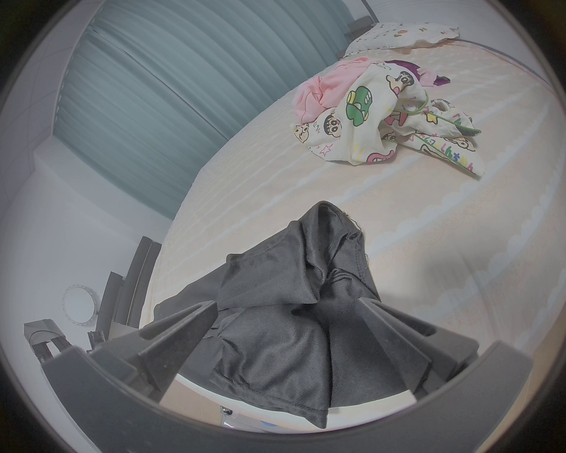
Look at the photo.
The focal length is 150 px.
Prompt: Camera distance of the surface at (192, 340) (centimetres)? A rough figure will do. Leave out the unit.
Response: 6

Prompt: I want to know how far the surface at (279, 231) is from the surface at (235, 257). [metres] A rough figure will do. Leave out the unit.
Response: 0.08

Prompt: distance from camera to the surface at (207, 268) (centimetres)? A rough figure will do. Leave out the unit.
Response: 31

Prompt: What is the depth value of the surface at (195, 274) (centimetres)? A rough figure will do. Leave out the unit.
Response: 33

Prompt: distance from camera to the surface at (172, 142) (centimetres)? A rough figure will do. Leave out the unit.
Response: 129

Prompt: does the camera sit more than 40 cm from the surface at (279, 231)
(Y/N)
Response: N

